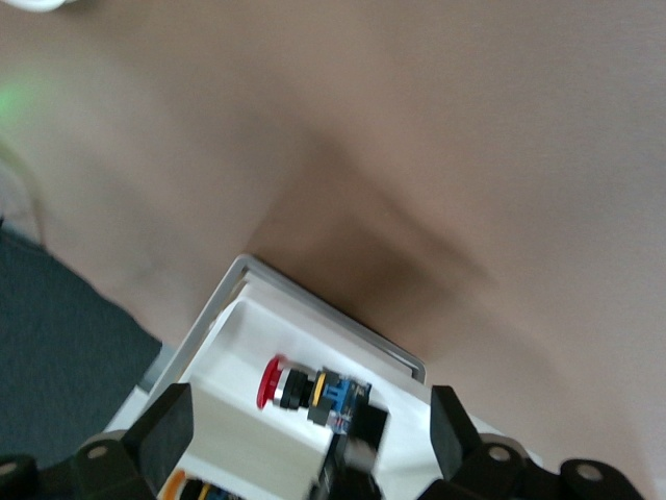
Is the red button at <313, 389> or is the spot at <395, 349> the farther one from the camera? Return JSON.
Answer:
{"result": "spot at <395, 349>"}
